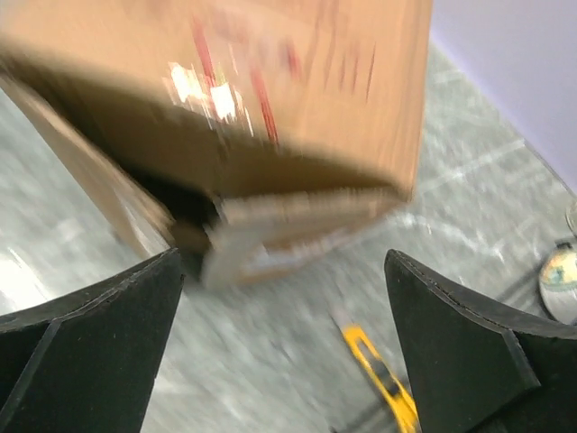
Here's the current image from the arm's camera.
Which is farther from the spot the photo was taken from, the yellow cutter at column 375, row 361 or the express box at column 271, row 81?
the yellow cutter
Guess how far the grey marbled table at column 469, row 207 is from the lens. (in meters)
approximately 0.49 metres
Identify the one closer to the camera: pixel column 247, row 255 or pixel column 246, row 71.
pixel column 246, row 71
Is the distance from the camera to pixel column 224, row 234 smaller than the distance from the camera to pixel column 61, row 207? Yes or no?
yes
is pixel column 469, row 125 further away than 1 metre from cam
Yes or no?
no
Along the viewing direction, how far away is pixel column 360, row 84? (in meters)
approximately 0.16 metres
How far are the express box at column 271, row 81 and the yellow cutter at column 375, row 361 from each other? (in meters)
approximately 0.34 metres
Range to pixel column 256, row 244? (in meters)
approximately 0.19 metres
